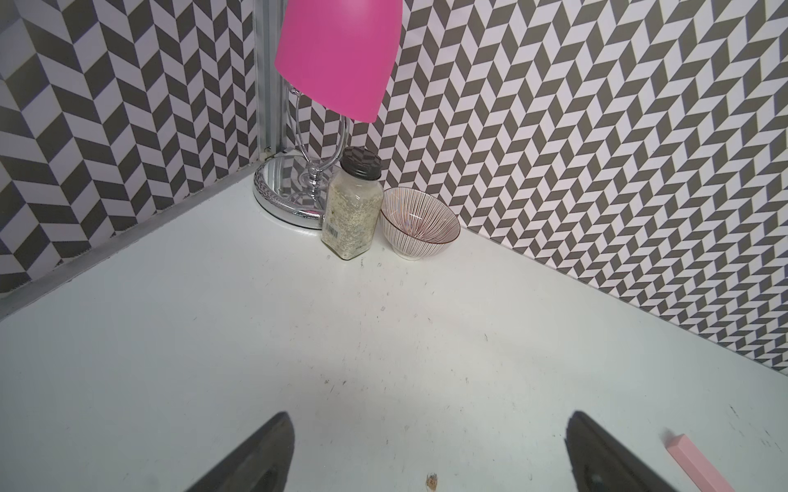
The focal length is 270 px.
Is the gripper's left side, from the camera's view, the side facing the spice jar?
Yes.
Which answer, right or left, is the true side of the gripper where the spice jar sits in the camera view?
Left.
